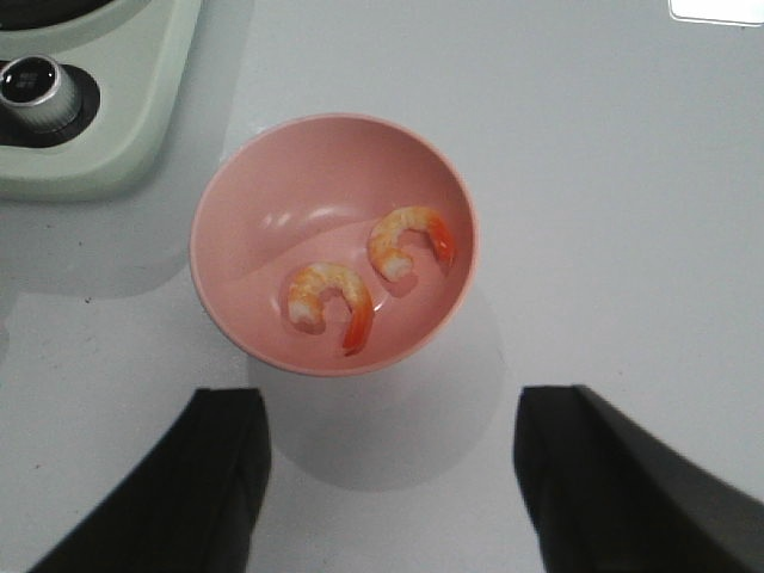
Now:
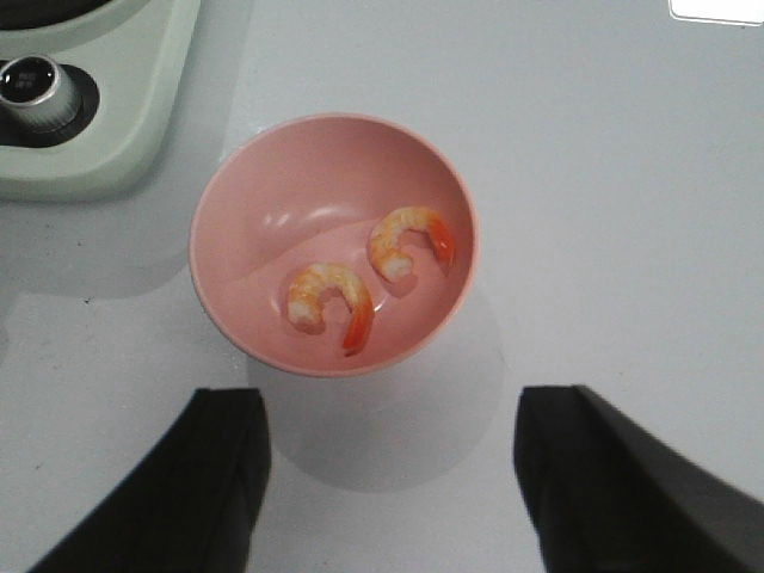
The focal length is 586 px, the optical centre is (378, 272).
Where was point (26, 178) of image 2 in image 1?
[27, 178]
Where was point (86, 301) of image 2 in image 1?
[87, 301]
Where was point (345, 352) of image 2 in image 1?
[345, 352]
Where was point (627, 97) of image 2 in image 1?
[627, 97]
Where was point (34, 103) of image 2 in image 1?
[34, 103]
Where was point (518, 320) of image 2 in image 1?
[518, 320]
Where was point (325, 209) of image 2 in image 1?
[325, 209]
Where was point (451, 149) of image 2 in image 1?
[451, 149]
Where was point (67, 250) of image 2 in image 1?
[67, 249]
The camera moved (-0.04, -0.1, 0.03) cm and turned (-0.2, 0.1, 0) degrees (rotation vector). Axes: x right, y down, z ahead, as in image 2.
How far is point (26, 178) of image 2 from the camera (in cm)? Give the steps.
Match in image 1: (27, 178)
Lens distortion: small
Corrected for the turn = (27, 178) rotated by (0.2, -0.1, 0) degrees = (25, 176)
Parallax in y = 176 - 178 = -2 px, too small to triangulate
Estimated depth ~ 29.0 cm
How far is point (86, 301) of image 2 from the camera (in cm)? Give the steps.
Match in image 1: (87, 301)
Lens distortion: small
Corrected for the turn = (87, 301) rotated by (0.2, -0.1, 0) degrees = (86, 299)
Parallax in y = 299 - 301 = -2 px, too small to triangulate
Estimated depth ~ 32.6 cm
